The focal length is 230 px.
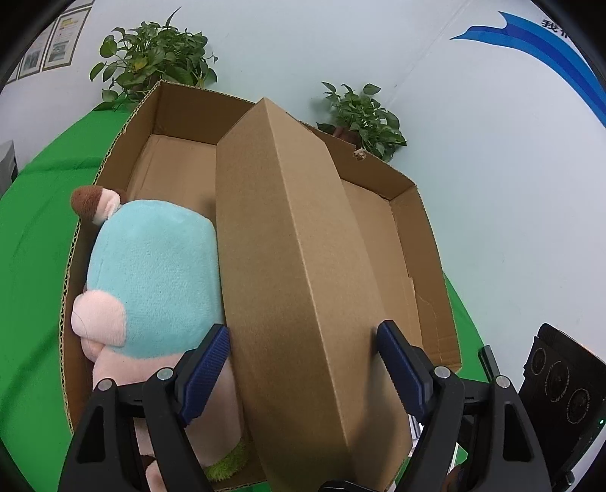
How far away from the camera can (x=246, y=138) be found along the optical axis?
0.468 ft

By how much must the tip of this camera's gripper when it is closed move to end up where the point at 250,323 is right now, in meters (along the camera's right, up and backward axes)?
(-0.024, 0.002, 0.021)

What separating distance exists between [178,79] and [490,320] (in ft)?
4.76

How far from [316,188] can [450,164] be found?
0.99 m

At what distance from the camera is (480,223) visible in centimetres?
67.8

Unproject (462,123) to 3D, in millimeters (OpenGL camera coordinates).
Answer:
(732, 603, -717)

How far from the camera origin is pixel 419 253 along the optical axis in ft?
1.34

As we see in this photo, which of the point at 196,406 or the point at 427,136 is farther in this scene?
the point at 427,136

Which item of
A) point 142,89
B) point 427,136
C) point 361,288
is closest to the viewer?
point 361,288

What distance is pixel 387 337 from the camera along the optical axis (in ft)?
0.33

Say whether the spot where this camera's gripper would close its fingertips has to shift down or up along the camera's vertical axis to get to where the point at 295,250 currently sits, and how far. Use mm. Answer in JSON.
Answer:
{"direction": "up", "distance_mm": 38}

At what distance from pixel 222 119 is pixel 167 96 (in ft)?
0.27

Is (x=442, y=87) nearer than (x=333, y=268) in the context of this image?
No

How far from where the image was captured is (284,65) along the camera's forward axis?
80.1 cm

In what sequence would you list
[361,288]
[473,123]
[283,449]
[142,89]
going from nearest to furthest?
[283,449], [361,288], [142,89], [473,123]

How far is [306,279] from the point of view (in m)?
0.10

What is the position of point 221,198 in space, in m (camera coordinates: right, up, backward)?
(-0.051, 0.038, -0.142)

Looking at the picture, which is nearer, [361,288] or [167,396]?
[167,396]

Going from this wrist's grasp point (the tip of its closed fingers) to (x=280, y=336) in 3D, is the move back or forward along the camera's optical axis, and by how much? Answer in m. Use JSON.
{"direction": "back", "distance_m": 0.032}

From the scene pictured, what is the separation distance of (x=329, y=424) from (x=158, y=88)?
1.105ft

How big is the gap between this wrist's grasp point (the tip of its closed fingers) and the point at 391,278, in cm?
26.3

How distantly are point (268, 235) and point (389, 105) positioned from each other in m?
1.45

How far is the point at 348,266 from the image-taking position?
124 millimetres

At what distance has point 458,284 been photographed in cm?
74.7

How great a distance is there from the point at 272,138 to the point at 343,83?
1152mm

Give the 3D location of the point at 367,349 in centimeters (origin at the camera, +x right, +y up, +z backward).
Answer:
(3.4, -4.6, -10.5)

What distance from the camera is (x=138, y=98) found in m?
0.53
